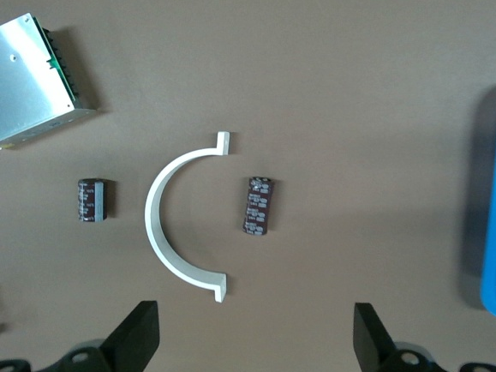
does the gripper's pointing line pass within 2.3 centimetres of the dark electrolytic capacitor at (261,187)
Answer:
no
For alignment with the white curved strip at (204,279), would you move the gripper left or right?
Answer:
left
What is the depth gap between the gripper fingertips and the dark electrolytic capacitor at (261,187), along the approach direction only? Answer in cm. No need to be exact. Don't use digits.
Answer:
twenty centimetres
With 18 centimetres more along my pointing direction, would I still be short of the white curved strip at (204,279)?
Answer:
yes
